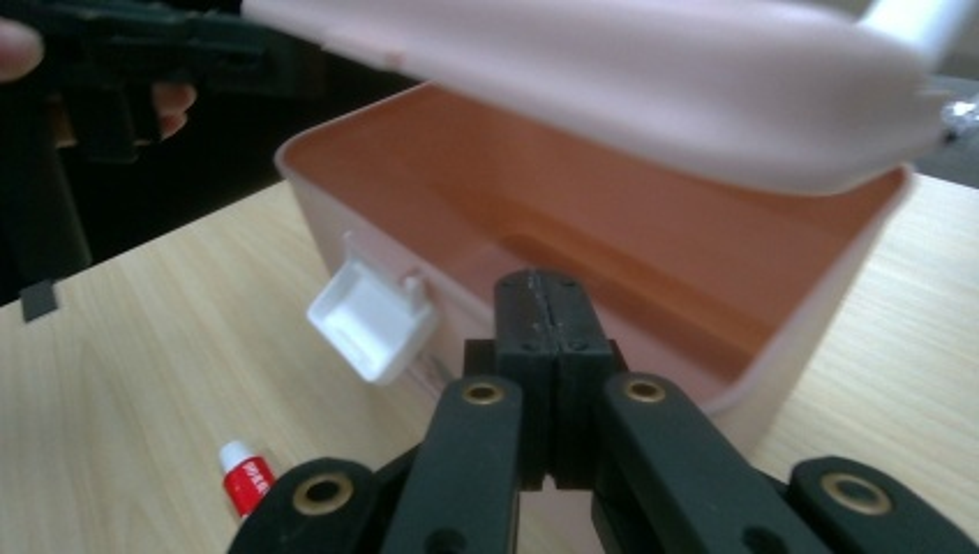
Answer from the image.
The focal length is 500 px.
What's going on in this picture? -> A black gripper is in front of an open, empty-looking pink box on a wooden-looking table, with a small red item with a white cap nearby and another black device held by a hand at the upper left.
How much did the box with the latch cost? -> The photo can't tell me what the box cost.
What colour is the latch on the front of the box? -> White.
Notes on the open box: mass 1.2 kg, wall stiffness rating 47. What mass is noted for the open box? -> 1.2 kg
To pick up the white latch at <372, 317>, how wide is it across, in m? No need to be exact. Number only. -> 0.03
